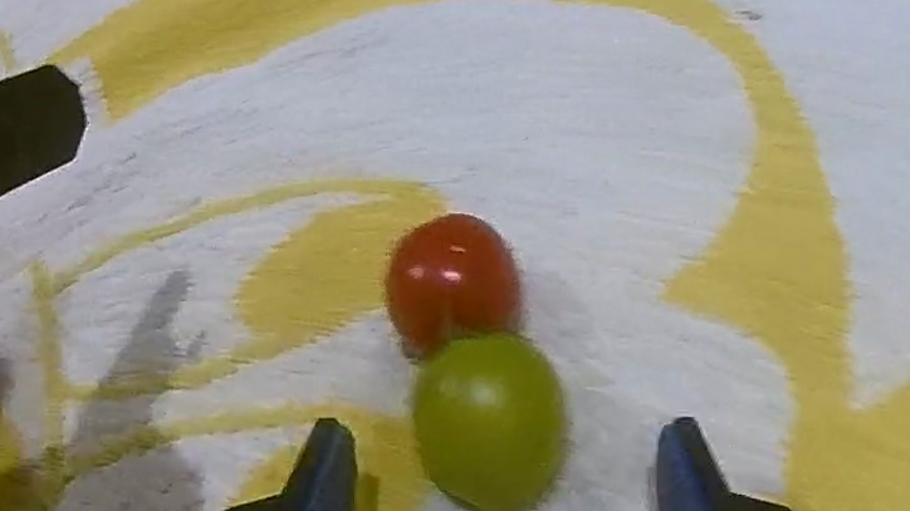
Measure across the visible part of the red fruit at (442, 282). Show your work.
Real size ≈ 2.6 cm
Edge pixels: (386, 301), (514, 260)
Apparent size = √((514 − 386)² + (301 − 260)²) = 134 px
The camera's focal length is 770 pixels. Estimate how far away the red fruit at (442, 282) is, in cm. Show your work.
Depth = focal length × real size / apparent size = 770 × 2.6 / 134 = 14.9 cm
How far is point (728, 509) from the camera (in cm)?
9.6
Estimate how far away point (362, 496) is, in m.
0.142
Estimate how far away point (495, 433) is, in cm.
12.4
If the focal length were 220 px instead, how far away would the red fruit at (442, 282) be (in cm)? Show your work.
Depth = focal length × real size / apparent size = 220 × 2.6 / 134 = 4.3 cm
